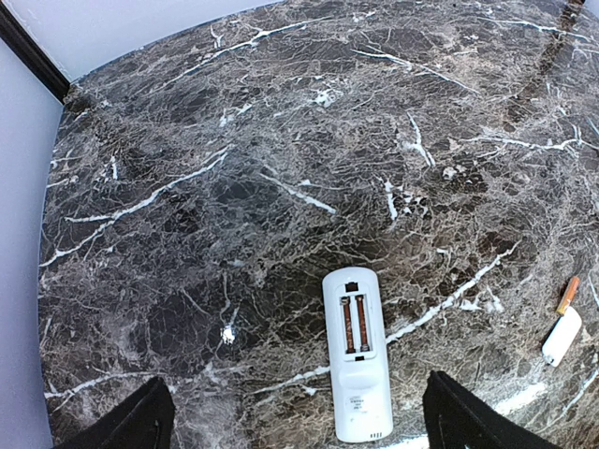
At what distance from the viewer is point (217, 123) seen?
0.31 m

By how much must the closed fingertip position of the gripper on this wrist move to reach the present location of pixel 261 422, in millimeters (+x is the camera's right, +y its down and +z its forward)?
(-25, 95, 119)

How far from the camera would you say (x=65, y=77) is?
35.6cm

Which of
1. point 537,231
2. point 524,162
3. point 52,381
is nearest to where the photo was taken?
point 52,381

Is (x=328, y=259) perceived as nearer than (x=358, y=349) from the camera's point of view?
No

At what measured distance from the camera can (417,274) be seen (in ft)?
0.83

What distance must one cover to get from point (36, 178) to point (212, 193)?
0.768 feet

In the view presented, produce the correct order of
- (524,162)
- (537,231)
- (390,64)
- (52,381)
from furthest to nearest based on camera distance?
(390,64) > (524,162) > (537,231) > (52,381)

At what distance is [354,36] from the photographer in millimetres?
361

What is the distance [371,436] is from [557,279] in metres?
0.24

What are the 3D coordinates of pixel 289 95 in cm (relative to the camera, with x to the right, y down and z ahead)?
(-0.2, -13.7, 32.1)

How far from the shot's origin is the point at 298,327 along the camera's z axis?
0.24 m

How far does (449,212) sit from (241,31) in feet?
1.11

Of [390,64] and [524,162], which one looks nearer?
[524,162]

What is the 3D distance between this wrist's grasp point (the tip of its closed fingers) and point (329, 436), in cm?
15.8

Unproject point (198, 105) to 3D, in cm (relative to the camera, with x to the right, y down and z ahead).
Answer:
(-10.0, -13.0, 31.9)

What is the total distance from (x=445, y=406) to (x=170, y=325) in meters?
0.22

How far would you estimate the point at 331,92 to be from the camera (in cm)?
32.3

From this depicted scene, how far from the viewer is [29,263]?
256mm

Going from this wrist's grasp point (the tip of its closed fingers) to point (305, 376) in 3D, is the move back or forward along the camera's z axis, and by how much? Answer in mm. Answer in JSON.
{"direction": "forward", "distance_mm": 132}

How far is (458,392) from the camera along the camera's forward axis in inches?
2.90

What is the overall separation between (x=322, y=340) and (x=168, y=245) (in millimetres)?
150

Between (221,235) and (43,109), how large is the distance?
1.114ft

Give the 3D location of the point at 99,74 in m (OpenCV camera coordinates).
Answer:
(-0.262, -0.206, 0.350)

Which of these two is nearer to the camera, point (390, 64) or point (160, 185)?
point (160, 185)

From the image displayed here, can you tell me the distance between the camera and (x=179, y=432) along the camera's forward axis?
0.21 meters

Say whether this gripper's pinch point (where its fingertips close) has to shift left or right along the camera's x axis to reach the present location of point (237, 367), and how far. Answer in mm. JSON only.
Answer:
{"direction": "left", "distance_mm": 44}
